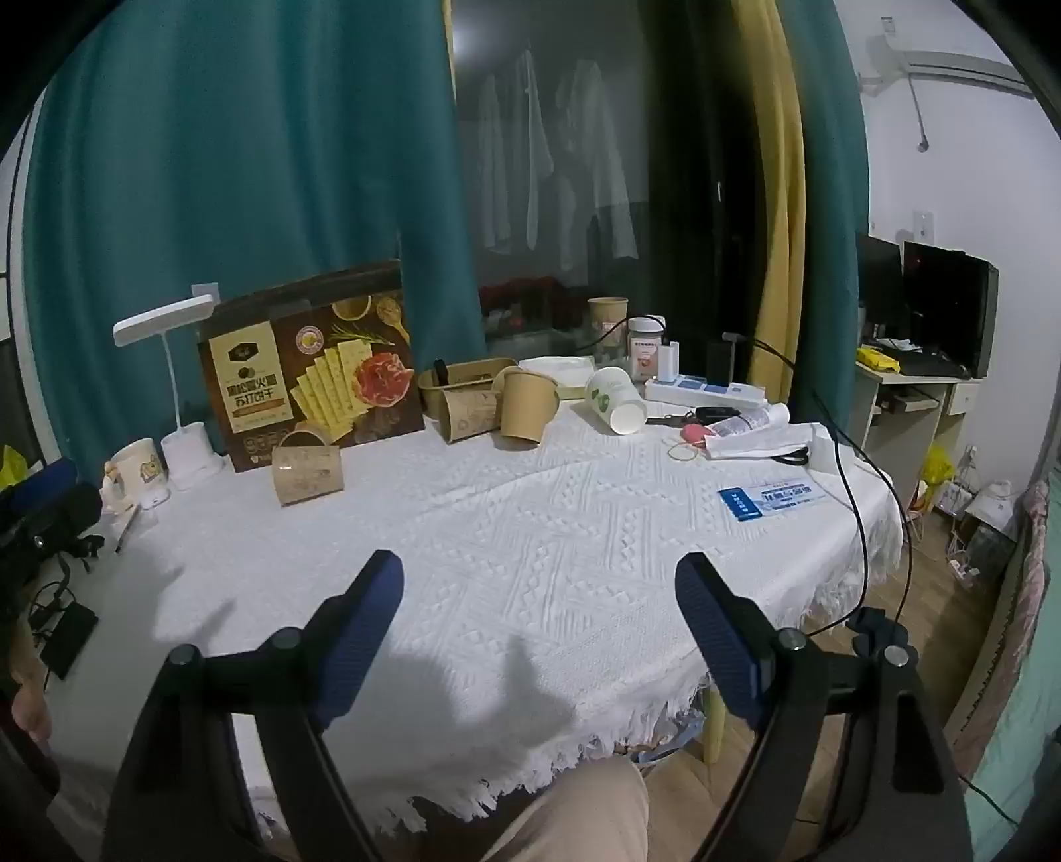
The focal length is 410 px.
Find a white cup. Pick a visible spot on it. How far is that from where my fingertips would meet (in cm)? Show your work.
Where the fingertips would meet: at (539, 555), depth ≈ 12.9 cm
White cup: at (613, 396), depth ≈ 52.1 cm
Forward = object depth - fingertip depth = 52.1 - 12.9 = 39.2 cm
Right of the fingertips ≈ 9.9 cm
Down from the fingertips ≈ -9.7 cm
Total distance = √(forward² + right² + down²) = √(39.2² + 9.9² + (-9.7)²) = 41.6 cm
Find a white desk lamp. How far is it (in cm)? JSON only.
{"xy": [189, 456], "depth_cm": 49.5}
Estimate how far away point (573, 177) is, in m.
1.074
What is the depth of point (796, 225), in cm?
75.1
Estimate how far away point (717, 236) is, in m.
0.955
